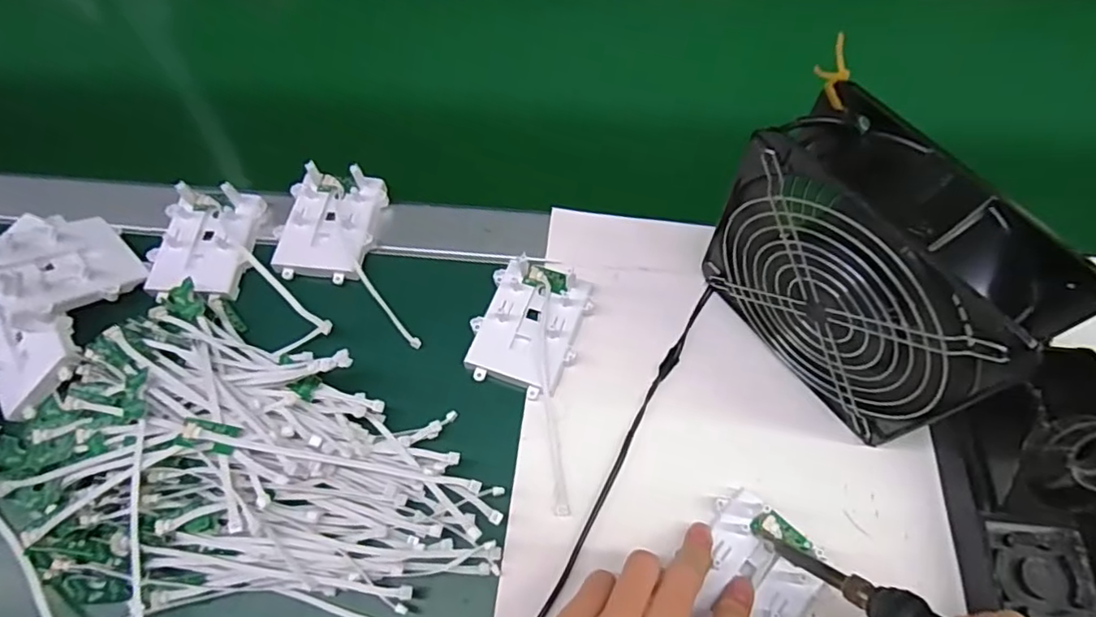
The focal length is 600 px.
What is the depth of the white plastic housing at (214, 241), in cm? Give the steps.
Opposite edges: (145, 290), (265, 201)
Actual size ~ 10.6 cm
Size in the image = sqrt((265 - 145)**2 + (290 - 201)**2) = 149 px
Distance = focal length * actual size / size in the image = 600 * 10.6 / 149 = 42.7 cm
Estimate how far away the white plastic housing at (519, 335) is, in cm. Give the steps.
Opposite edges: (524, 256), (479, 381)
Actual size ~ 8.6 cm
Size in the image = sqrt((524 - 479)**2 + (381 - 256)**2) = 133 px
Distance = focal length * actual size / size in the image = 600 * 8.6 / 133 = 38.8 cm
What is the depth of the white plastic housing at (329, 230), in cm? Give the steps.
Opposite edges: (352, 164), (320, 277)
Actual size ~ 8.4 cm
Size in the image = sqrt((352 - 320)**2 + (277 - 164)**2) = 117 px
Distance = focal length * actual size / size in the image = 600 * 8.4 / 117 = 43.1 cm
